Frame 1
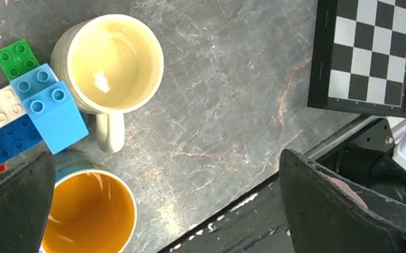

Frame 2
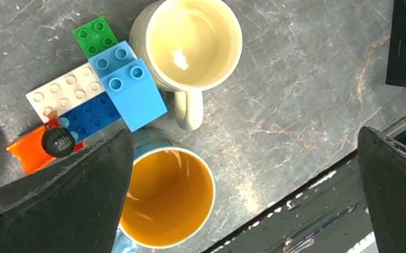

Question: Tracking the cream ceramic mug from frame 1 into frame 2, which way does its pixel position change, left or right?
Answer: right

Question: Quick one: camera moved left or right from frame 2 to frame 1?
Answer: right

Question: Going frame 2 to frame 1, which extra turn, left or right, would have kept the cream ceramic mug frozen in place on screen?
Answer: left

